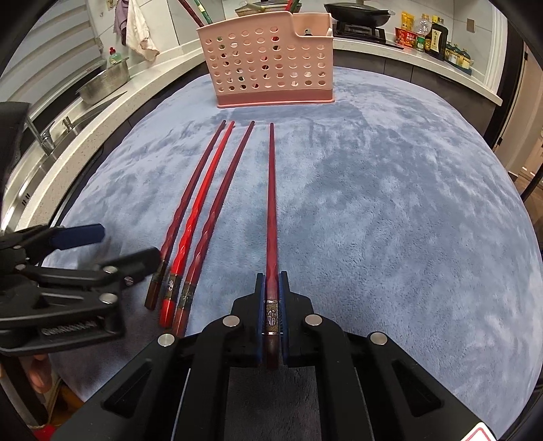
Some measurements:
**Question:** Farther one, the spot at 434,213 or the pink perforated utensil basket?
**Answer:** pink perforated utensil basket

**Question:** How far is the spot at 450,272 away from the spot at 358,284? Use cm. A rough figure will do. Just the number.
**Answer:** 8

